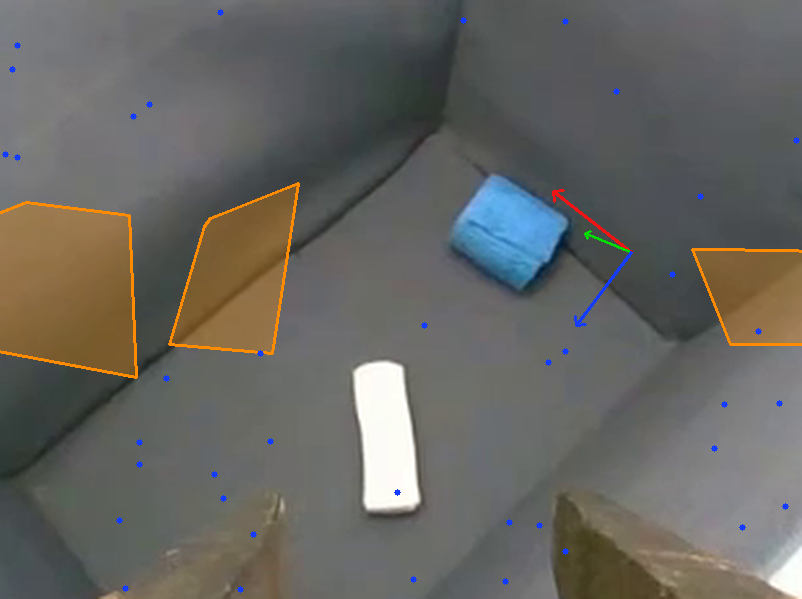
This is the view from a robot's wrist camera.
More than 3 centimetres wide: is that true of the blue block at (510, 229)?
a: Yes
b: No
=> a
